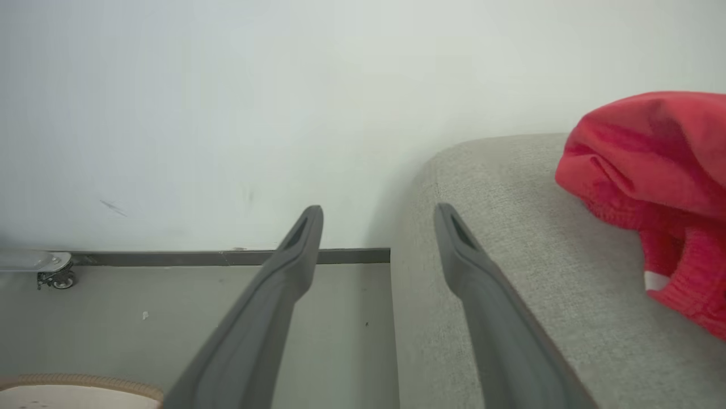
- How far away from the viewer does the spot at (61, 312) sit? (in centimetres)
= 52.8
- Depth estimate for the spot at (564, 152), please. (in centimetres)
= 18.7
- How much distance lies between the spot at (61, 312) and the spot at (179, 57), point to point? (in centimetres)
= 58.8
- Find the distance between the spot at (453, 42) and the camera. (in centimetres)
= 30.6
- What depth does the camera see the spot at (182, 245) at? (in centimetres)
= 56.6
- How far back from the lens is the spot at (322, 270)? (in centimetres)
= 59.8
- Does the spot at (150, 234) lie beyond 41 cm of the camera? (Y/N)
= Y.
